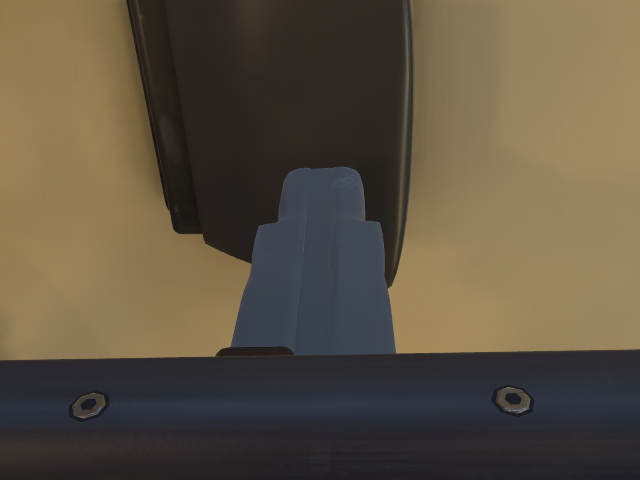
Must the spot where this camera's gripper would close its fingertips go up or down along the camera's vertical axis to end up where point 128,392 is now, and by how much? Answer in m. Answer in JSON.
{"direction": "down", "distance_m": 0.030}

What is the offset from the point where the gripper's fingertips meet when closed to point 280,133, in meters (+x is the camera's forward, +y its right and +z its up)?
(0.030, -0.014, 0.024)

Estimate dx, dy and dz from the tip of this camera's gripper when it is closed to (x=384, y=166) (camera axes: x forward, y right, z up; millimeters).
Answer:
(25, 19, 12)

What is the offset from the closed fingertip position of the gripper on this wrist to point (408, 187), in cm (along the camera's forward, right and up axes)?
(2.9, 2.7, 0.6)

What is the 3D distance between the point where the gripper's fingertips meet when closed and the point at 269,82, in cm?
4.7

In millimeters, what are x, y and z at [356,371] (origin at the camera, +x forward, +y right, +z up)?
(75, 5, -16)

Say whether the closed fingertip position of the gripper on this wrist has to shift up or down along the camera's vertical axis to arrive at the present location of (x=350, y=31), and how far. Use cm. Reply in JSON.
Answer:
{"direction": "up", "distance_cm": 4.8}

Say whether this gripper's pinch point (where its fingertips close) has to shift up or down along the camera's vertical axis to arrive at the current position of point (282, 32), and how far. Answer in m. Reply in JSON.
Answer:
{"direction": "up", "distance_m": 0.050}

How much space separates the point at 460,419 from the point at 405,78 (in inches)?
4.90

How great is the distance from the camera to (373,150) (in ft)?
0.612

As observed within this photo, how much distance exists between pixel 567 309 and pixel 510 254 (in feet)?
0.157

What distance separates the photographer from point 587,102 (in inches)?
9.84

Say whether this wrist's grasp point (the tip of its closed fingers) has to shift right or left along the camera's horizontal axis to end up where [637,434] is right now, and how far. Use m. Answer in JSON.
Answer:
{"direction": "right", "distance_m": 0.033}

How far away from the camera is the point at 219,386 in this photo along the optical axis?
7.4 cm

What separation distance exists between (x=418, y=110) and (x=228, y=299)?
0.446 feet

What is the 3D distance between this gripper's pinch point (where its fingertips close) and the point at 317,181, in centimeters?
1.3

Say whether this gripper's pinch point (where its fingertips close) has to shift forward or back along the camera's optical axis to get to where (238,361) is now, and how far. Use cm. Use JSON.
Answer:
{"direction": "back", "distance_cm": 8.6}

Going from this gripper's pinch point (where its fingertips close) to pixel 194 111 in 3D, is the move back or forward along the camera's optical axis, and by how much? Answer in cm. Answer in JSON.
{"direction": "forward", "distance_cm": 4.6}

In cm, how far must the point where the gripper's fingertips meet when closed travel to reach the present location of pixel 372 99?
3.7

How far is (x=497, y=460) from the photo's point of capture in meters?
0.063
